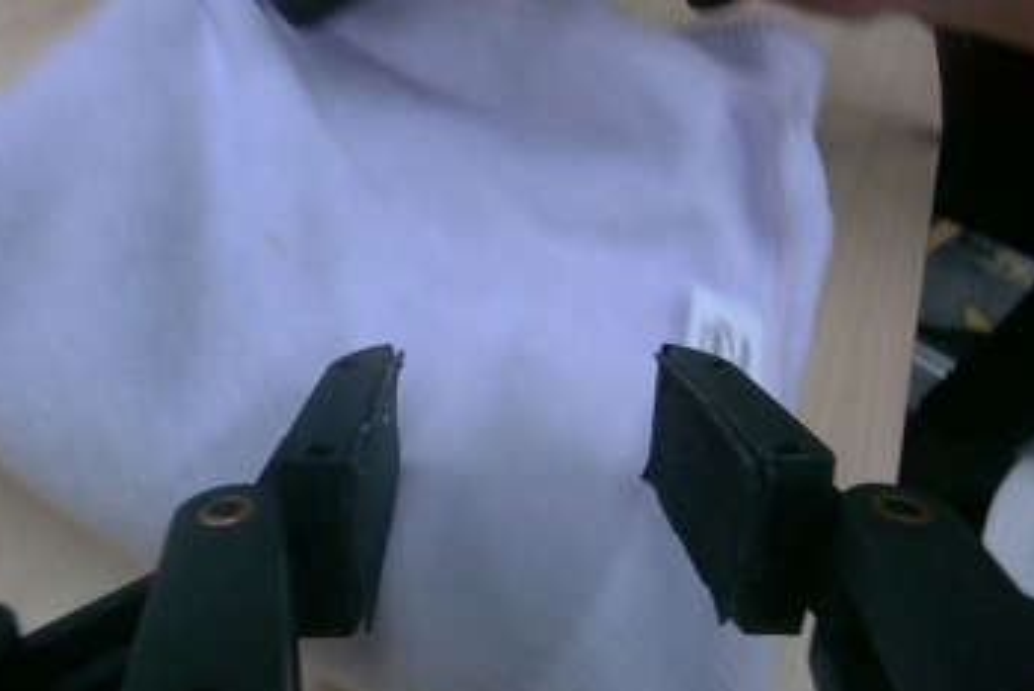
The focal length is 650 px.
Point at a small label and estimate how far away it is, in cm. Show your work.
Location: (724, 324)
Endpoints: (692, 312), (760, 348)
Apparent span = √((760 − 692)² + (348 − 312)²) = 77 px
True span ≈ 2.3 cm
Distance = focal length × true span ÷ apparent span = 650 × 2.3 ÷ 77 = 19.4 cm
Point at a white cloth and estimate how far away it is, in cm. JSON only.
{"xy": [448, 179], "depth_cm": 18.6}
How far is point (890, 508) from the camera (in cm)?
6.7
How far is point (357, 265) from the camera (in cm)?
16.2
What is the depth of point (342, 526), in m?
0.071
